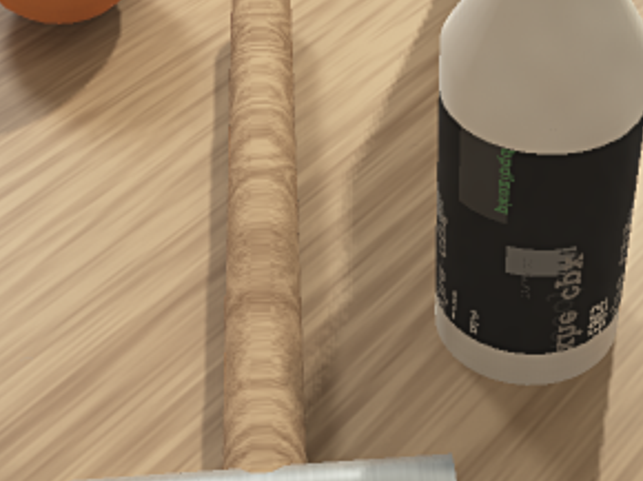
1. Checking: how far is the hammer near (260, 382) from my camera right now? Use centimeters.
45.2
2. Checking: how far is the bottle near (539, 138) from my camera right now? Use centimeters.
40.8
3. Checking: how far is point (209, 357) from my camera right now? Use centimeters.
49.4
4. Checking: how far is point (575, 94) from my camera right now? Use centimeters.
39.9
